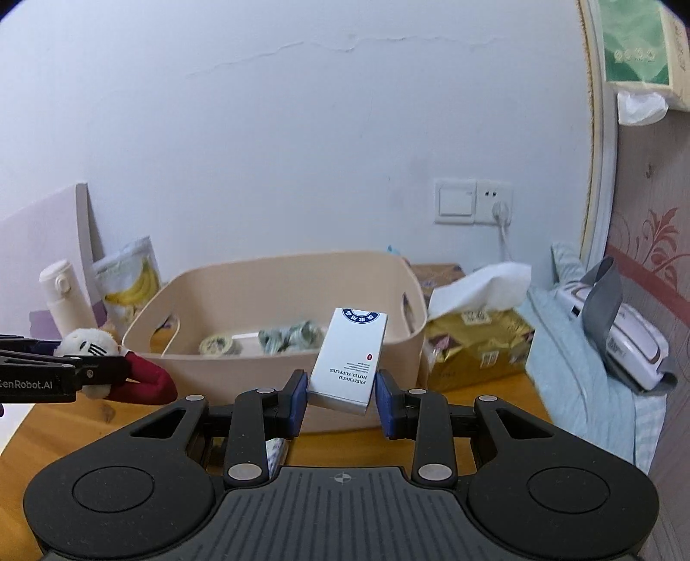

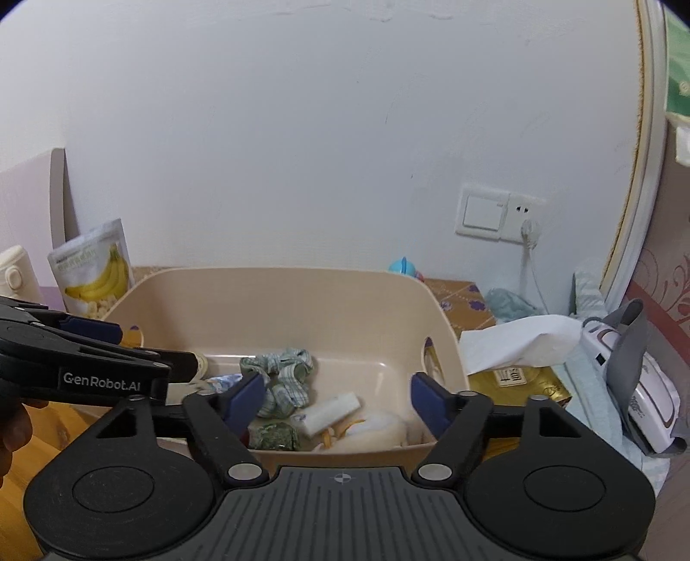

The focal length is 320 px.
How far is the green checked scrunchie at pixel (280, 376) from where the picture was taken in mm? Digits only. 302
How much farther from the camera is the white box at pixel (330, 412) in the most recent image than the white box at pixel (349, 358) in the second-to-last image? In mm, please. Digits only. 146
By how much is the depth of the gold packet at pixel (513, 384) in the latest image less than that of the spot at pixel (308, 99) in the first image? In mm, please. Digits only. 240
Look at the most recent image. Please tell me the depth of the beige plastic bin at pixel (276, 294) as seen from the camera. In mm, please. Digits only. 332
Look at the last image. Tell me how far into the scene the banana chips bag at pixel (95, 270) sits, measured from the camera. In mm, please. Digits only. 349
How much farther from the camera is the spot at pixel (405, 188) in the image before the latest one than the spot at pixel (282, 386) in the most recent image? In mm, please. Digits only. 282
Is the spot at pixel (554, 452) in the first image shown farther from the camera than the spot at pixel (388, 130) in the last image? No.
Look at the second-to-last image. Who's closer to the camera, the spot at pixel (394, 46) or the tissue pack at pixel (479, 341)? tissue pack at pixel (479, 341)
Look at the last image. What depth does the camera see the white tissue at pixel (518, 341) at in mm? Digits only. 252
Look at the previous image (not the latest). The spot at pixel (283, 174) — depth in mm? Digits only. 572
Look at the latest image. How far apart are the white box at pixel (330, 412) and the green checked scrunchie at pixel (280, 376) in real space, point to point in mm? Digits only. 59
